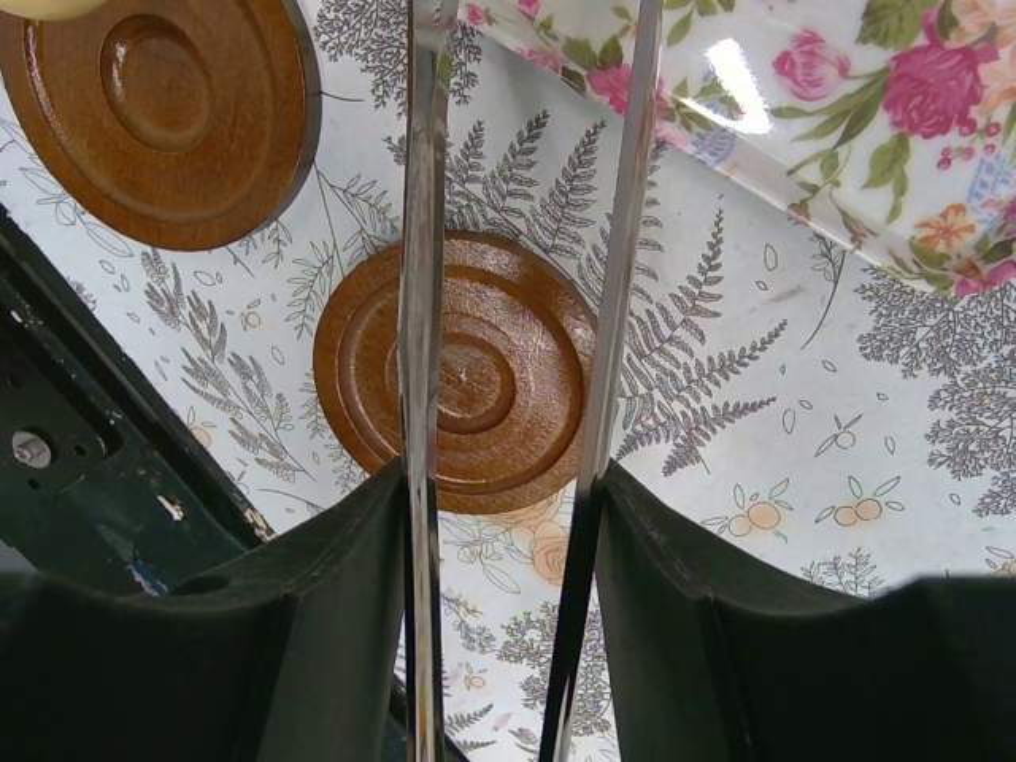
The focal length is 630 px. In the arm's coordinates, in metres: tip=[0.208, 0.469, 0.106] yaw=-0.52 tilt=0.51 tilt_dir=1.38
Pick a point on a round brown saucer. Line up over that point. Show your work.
Round brown saucer: pixel (519, 334)
Where the gripper would land: (545, 361)
Error right in the picture ≈ -0.009 m
Error up in the picture ≈ 0.010 m
Picture right, in the arm's axes = (cos(yaw), sin(yaw)) = (cos(-0.52), sin(-0.52)) = (0.868, -0.497)
Picture up, in the arm's axes = (-sin(yaw), cos(yaw)) = (0.497, 0.868)
Move = error right × picture right + error up × picture up = -0.009 × (0.868, -0.497) + 0.010 × (0.497, 0.868) = (-0.003, 0.013) m
Target = tip + move = (0.208, 0.469) + (-0.003, 0.013) = (0.205, 0.482) m
Length of the move = √((-0.003)² + 0.013²) = 0.013 m
Lined up before the move (within 0.02 m)? 0.013 < 0.02, so yes
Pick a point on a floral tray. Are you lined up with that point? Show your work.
Floral tray: pixel (862, 115)
Where the gripper would land: (545, 361)
Error right in the picture ≈ 0.090 m
Error up in the picture ≈ 0.079 m
Picture right, in the arm's axes = (cos(yaw), sin(yaw)) = (cos(-0.52), sin(-0.52)) = (0.868, -0.497)
Picture up, in the arm's axes = (-sin(yaw), cos(yaw)) = (0.497, 0.868)
Move = error right × picture right + error up × picture up = 0.090 × (0.868, -0.497) + 0.079 × (0.497, 0.868) = (0.117, 0.024) m
Target = tip + move = (0.208, 0.469) + (0.117, 0.024) = (0.325, 0.493) m
Length of the move = √(0.117² + 0.024²) = 0.119 m
Lined up (within 0.02 m)? 0.119 ≥ 0.02, so no
